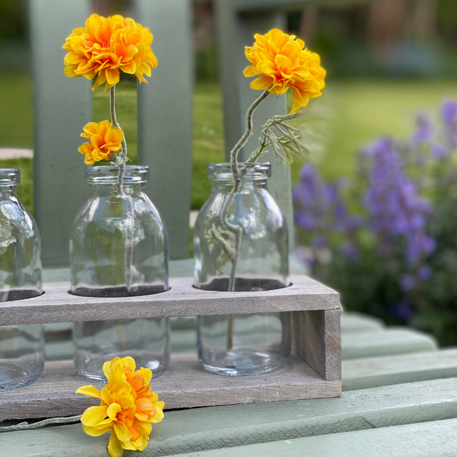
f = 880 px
The real width of the orange marigold flower near (109, 50) is roughly 42mm.
The depth at the glass bottle near (119, 269) is 496mm.
In camera coordinates, the green stem near (123, 143) has a depth of 466mm.
